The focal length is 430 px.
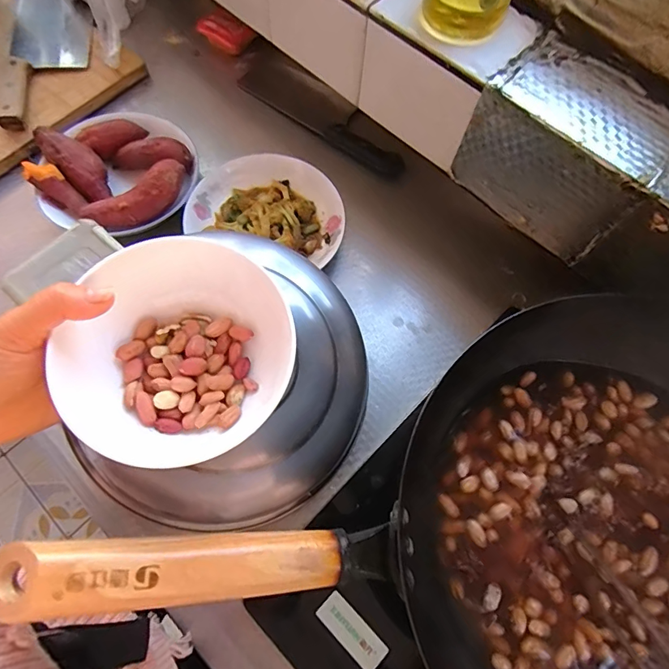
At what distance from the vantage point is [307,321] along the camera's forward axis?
0.417 meters

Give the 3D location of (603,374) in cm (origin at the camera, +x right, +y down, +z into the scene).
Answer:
(23.7, 3.5, 38.3)

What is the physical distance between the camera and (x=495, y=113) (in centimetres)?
39.9

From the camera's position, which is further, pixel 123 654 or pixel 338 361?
pixel 338 361

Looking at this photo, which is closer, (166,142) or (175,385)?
(175,385)

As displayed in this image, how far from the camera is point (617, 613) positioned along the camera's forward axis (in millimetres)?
317

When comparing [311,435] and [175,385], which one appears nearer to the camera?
[175,385]

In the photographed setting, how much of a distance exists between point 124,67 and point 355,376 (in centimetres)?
55.5

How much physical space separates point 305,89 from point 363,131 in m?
0.119

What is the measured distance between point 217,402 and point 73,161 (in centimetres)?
42.5

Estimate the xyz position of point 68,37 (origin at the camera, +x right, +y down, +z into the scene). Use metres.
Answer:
(-0.400, -0.446, 0.651)

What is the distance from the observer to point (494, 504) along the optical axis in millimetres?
331

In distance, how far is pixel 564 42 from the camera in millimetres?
405

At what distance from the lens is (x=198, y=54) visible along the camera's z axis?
666mm

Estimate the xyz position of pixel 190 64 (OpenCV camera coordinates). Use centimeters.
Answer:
(-22.2, -41.6, 66.8)

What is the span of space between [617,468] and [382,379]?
23.4 centimetres

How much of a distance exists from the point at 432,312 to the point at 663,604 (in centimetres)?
33.3

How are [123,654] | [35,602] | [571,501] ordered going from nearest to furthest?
1. [35,602]
2. [123,654]
3. [571,501]

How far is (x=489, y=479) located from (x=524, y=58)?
373mm

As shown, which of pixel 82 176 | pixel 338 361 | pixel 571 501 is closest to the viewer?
pixel 571 501

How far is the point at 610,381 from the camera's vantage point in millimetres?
381

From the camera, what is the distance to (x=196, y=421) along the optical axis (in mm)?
264

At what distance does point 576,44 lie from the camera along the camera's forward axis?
40.3 cm
